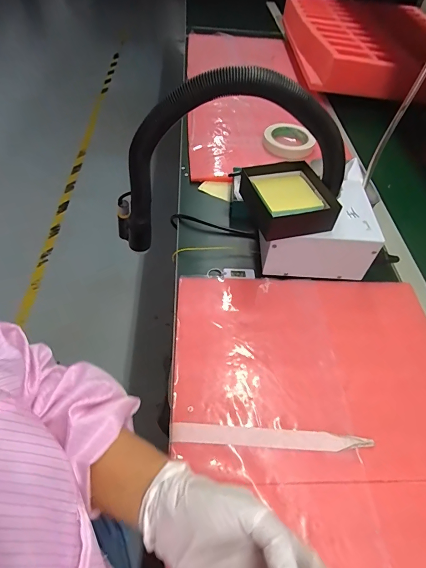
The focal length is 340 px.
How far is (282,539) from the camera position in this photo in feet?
0.724

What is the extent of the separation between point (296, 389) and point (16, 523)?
298mm

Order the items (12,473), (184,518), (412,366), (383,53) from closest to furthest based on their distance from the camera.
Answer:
(12,473)
(184,518)
(412,366)
(383,53)

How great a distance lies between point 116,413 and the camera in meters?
0.311

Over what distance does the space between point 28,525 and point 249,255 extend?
44.0cm

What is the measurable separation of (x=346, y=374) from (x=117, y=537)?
34.8cm

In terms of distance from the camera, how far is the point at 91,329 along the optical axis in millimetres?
1698

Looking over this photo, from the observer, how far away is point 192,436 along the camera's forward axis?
0.369 m

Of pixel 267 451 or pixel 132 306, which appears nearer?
pixel 267 451

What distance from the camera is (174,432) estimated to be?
37.0cm

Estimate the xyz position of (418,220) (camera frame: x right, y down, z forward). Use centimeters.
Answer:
(51.3, -15.9, 85.8)

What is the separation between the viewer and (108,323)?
170.7 cm

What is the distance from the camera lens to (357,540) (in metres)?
0.319

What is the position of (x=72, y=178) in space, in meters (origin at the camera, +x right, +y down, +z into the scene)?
(-0.833, -0.623, 2.037)

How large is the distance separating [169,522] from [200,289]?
0.294 meters

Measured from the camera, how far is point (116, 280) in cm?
171.4

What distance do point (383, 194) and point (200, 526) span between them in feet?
2.921

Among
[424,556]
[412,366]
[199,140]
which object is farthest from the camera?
[199,140]

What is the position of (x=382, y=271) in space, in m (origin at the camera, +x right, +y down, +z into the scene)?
(0.260, -0.018, 0.527)

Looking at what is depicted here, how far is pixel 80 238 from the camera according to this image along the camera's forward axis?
1696 mm

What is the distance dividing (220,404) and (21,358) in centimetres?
20.9

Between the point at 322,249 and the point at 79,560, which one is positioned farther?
the point at 322,249

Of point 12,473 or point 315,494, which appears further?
point 315,494
